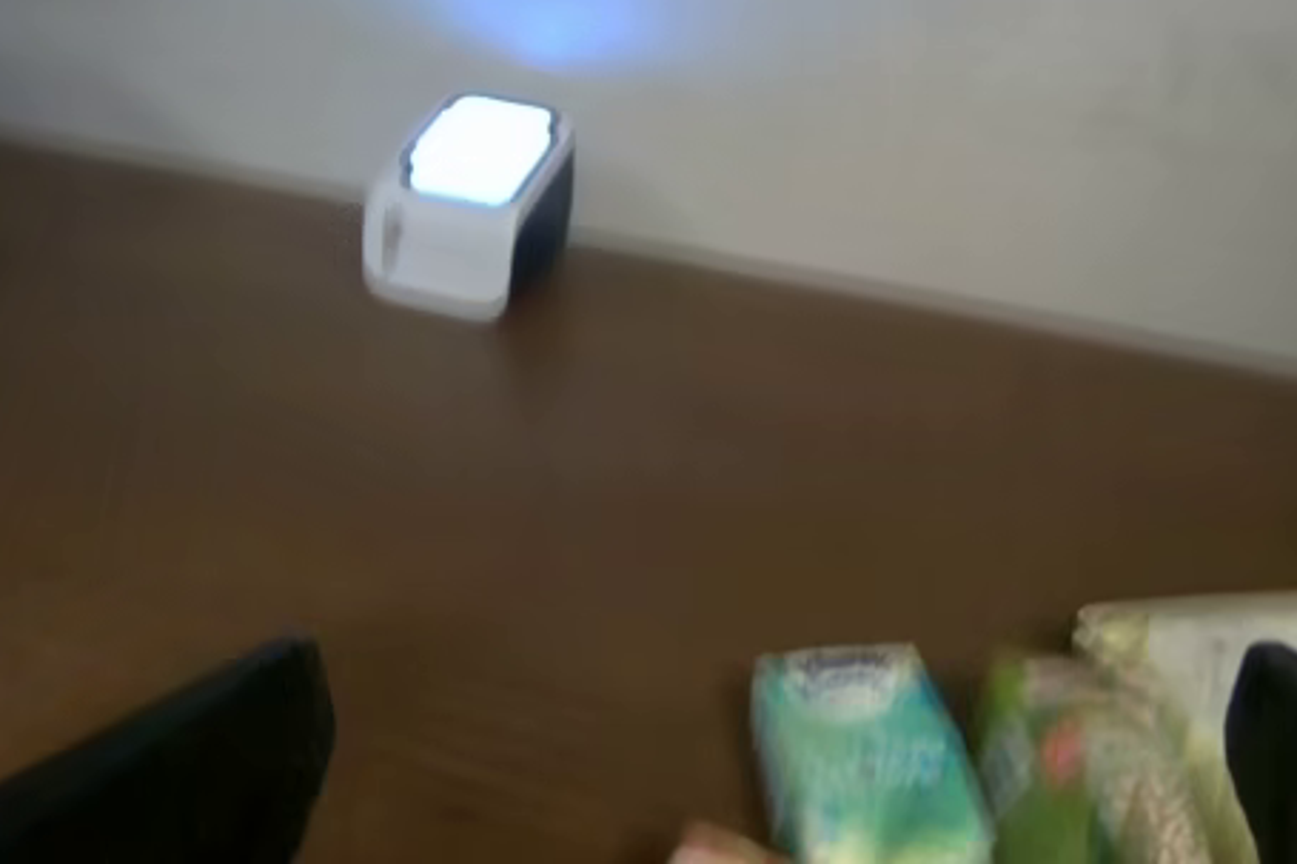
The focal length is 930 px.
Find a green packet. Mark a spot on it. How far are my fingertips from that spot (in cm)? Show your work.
Where the fingertips would meet: at (773, 687), depth ≈ 9.5 cm
Green packet: at (862, 754), depth ≈ 26.8 cm
Forward = object depth - fingertip depth = 26.8 - 9.5 = 17.3 cm
Right of the fingertips ≈ 2.5 cm
Down from the fingertips ≈ 8.3 cm
Distance = sqrt(forward^2 + right^2 + down^2) = sqrt(17.3^2 + 2.5^2 + 8.3^2) = 19.4 cm
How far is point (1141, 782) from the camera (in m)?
0.236
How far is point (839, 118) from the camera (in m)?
0.592
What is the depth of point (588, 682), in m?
0.315
